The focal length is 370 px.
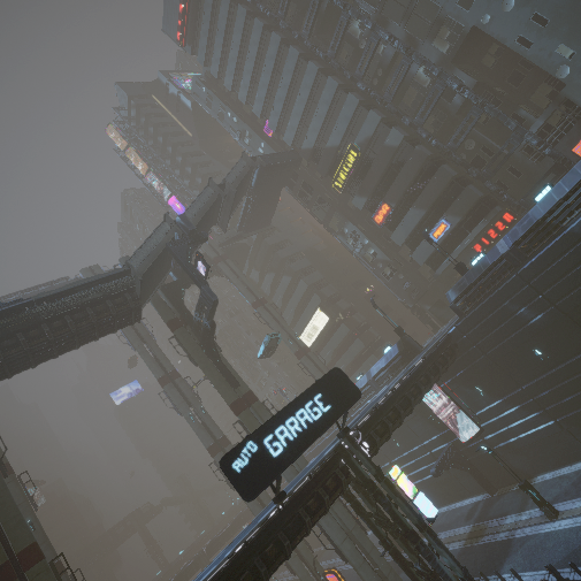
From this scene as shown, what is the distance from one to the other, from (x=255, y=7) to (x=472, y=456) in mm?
50739

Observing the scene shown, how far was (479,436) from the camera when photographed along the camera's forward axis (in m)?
28.8

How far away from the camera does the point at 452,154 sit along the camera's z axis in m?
32.5

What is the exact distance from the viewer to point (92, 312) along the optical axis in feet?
81.8

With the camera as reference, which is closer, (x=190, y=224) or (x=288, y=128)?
(x=190, y=224)

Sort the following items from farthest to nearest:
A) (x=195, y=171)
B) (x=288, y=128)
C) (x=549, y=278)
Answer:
(x=195, y=171)
(x=288, y=128)
(x=549, y=278)

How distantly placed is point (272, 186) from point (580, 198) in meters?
33.2

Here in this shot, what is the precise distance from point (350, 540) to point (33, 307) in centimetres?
2597

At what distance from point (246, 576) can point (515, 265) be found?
22183mm

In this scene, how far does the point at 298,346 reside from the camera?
157ft

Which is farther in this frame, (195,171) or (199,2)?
(195,171)

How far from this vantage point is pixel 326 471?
1791 centimetres

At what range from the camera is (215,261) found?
52.9m

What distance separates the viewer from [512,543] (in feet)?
73.9

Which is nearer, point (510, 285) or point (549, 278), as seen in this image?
point (549, 278)

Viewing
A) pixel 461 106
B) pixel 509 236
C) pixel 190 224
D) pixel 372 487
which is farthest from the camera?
pixel 461 106

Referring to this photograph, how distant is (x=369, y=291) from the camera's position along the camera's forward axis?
5785cm

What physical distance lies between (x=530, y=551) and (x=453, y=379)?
11446 millimetres

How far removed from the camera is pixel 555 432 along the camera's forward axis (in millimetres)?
24257

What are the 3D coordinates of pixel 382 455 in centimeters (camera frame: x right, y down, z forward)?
(986, 1753, 3850)

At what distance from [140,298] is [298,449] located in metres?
17.8

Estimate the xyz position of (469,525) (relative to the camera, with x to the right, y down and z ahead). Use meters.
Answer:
(14.28, 18.64, 28.27)

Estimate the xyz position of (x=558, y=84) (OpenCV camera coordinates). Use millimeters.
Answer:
(22984, -17626, 30782)
